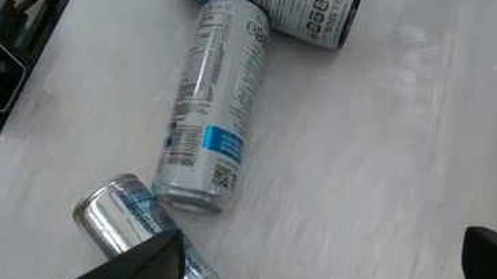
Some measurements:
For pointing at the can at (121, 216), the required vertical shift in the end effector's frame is down.
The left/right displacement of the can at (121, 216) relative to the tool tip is 116 mm to the left.
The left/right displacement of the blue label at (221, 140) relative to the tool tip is 50 mm to the left.
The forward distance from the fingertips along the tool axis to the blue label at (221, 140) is 199 mm.
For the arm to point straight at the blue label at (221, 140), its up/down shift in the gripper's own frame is 24 mm down.
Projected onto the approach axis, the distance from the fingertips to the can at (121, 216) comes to 175 mm.
